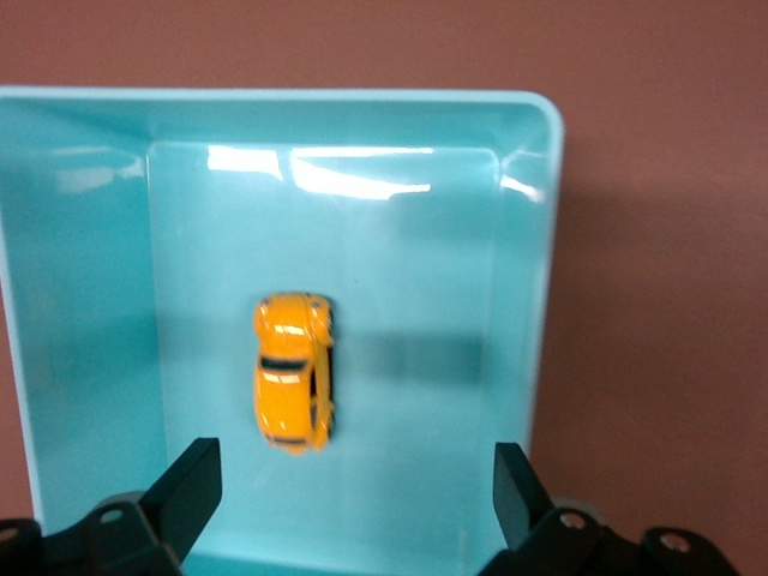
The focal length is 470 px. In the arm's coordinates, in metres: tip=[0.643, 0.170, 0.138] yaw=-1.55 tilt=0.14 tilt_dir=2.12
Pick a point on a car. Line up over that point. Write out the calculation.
Car: pixel (292, 321)
Spot straight below the gripper: (398, 355)
Error right in the image ≈ -0.060 m
Error up in the image ≈ 0.028 m
Image right, in the arm's axes = (cos(yaw), sin(yaw)) = (cos(-1.55), sin(-1.55)) = (0.021, -1.000)
Image up, in the arm's axes = (-sin(yaw), cos(yaw)) = (1.000, 0.021)
Move = error right · image right + error up · image up = -0.060 · (0.021, -1.000) + 0.028 · (1.000, 0.021) = (0.027, 0.061) m
Target = tip + move = (0.643, 0.170) + (0.027, 0.061) = (0.670, 0.231) m
Distance to move = √(0.027² + 0.061²) = 0.067 m
Lined up before the move (within 0.02 m)? 0.067 ≥ 0.02, so no
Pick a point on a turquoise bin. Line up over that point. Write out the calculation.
Turquoise bin: pixel (159, 209)
Spot straight below the gripper: (398, 355)
Error right in the image ≈ -0.153 m
Error up in the image ≈ 0.097 m
Image right, in the arm's axes = (cos(yaw), sin(yaw)) = (cos(-1.55), sin(-1.55)) = (0.021, -1.000)
Image up, in the arm's axes = (-sin(yaw), cos(yaw)) = (1.000, 0.021)
Move = error right · image right + error up · image up = -0.153 · (0.021, -1.000) + 0.097 · (1.000, 0.021) = (0.094, 0.155) m
Target = tip + move = (0.643, 0.170) + (0.094, 0.155) = (0.737, 0.325) m
Distance to move = √(0.094² + 0.155²) = 0.181 m
Lined up before the move (within 0.02 m)? 0.181 ≥ 0.02, so no
